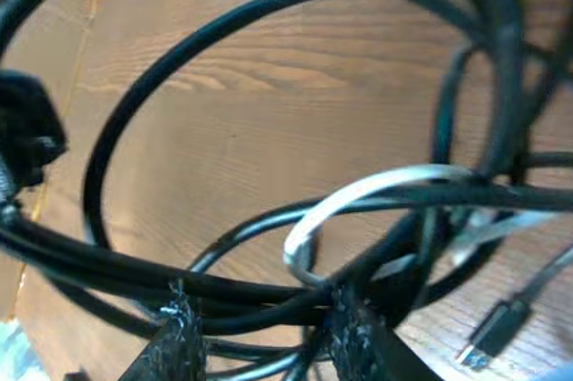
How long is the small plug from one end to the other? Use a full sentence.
The estimated length of the small plug is 0.044 m.

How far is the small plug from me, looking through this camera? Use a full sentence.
The small plug appears at a camera distance of 0.214 m.

